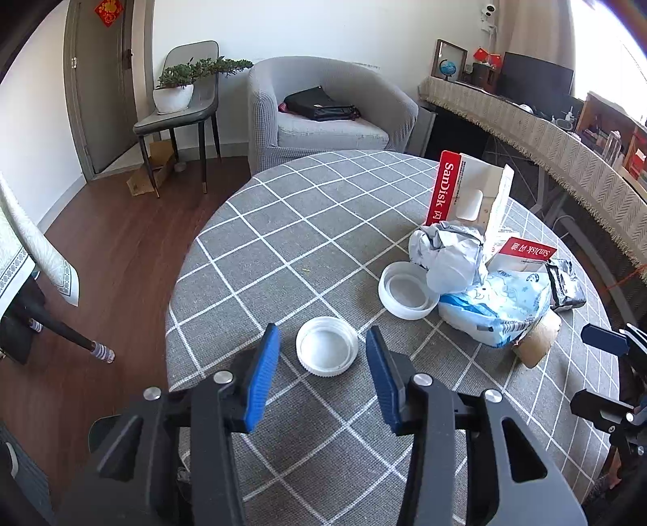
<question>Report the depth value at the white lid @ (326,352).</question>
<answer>approx. 12.5 cm</answer>
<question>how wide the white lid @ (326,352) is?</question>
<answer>approx. 3.4 cm</answer>
